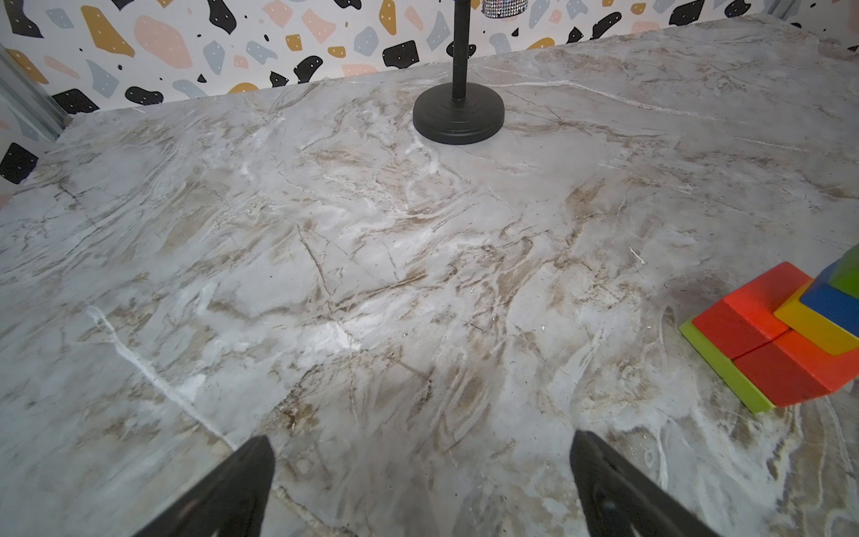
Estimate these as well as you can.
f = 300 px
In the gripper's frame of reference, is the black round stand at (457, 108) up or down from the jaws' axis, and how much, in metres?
Move the gripper 0.099 m up.
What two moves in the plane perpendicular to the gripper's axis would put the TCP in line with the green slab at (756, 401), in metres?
Move 0.205 m to the right and 0.056 m down.
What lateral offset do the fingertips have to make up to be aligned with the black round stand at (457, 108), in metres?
0.045 m to the right or so.
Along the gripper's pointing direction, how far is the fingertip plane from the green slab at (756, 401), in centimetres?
Close to 7.1 cm.
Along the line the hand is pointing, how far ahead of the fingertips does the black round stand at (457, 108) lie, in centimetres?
35.2 cm or so.
